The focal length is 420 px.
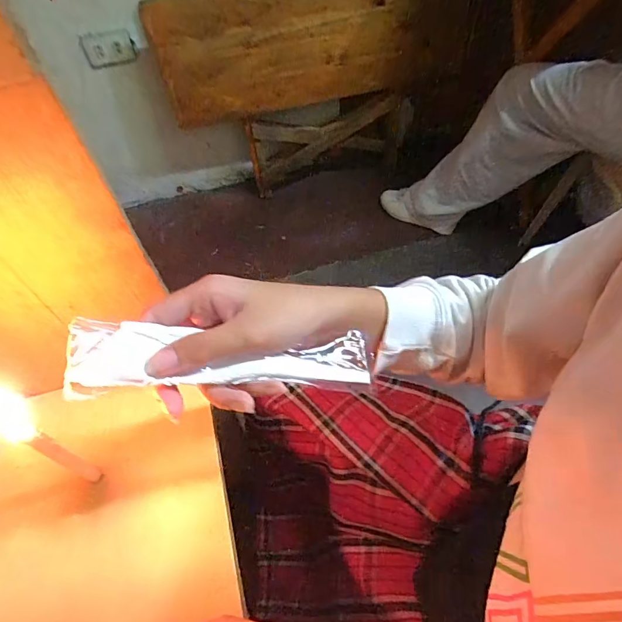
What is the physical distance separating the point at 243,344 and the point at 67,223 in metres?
0.174

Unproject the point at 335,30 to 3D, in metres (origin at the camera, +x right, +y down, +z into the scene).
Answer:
(0.066, -0.757, 1.126)

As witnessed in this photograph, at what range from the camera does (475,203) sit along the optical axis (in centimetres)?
119.5

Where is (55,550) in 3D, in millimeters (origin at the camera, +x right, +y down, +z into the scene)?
(-229, 215, 375)

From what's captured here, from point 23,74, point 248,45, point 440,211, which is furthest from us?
point 440,211

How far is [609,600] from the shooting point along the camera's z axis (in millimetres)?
191

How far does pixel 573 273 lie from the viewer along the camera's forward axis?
26.8cm

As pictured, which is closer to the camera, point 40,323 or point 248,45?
point 40,323

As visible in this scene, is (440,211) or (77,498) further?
(440,211)

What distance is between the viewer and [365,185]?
4.290 feet

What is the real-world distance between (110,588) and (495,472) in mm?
369

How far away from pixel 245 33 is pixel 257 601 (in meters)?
1.268

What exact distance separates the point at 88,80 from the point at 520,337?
132.7 centimetres

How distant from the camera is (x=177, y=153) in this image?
1423 millimetres

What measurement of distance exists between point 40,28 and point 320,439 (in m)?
1.209

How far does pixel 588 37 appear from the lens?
0.857m

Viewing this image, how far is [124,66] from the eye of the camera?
1141mm

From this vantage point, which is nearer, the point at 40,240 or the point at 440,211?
the point at 40,240

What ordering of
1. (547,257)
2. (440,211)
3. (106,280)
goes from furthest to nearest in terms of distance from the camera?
(440,211) → (106,280) → (547,257)

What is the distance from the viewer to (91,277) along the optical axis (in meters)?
0.357

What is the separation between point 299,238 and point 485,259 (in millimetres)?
596

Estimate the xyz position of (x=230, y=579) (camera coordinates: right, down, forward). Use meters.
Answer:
(-0.069, 0.229, 0.357)

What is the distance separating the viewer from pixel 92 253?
337 mm
